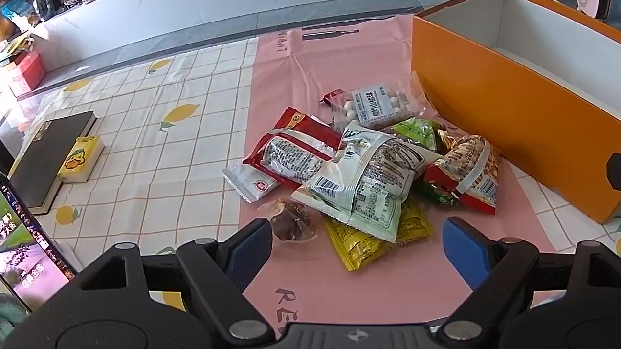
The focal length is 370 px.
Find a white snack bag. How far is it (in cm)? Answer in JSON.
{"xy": [362, 188], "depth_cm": 30.0}
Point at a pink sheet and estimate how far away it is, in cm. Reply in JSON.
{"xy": [305, 283], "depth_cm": 29.3}
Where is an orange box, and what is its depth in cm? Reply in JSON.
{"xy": [525, 71], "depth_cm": 31.1}
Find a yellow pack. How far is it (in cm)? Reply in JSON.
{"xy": [77, 168], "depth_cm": 38.3}
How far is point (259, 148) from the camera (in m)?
0.379
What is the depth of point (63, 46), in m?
1.527
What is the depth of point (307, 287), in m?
0.290
